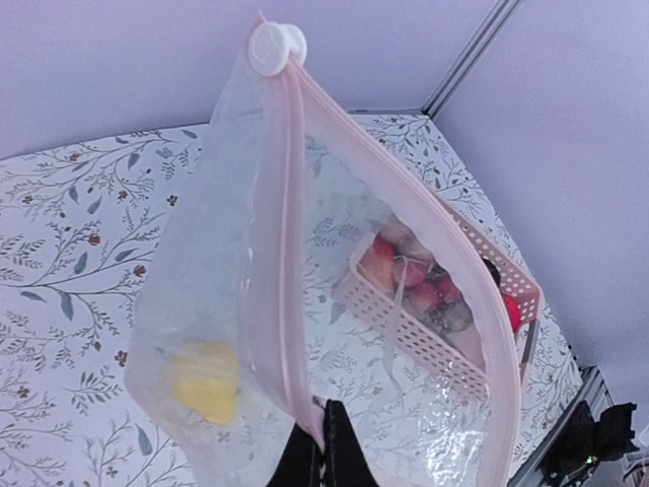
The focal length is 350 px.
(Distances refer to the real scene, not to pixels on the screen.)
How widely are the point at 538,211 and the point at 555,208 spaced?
0.039 metres

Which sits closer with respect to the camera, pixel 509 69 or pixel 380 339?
pixel 380 339

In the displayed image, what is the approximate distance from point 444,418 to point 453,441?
0.037 meters

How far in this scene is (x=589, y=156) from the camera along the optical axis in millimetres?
512

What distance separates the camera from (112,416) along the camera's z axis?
279 mm

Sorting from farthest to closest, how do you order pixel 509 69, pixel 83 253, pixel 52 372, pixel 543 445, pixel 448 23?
pixel 509 69
pixel 448 23
pixel 543 445
pixel 83 253
pixel 52 372

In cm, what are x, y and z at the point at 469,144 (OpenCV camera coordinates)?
(35.0, -22.4, 74.9)

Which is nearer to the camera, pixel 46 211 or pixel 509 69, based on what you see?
pixel 46 211

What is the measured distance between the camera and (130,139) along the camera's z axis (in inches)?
17.65

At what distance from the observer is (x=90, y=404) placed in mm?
276

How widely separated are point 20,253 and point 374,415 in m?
0.481

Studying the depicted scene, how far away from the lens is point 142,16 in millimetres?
320

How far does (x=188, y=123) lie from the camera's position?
1.678ft

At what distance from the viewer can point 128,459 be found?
0.263 meters

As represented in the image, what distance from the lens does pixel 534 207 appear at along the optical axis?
0.640 m

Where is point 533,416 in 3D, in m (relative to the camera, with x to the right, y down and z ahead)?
(0.356, 0.297, 0.452)

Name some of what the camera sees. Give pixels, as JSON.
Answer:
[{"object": "zip-top bag", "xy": [253, 283]}]

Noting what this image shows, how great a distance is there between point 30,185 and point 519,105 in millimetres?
882
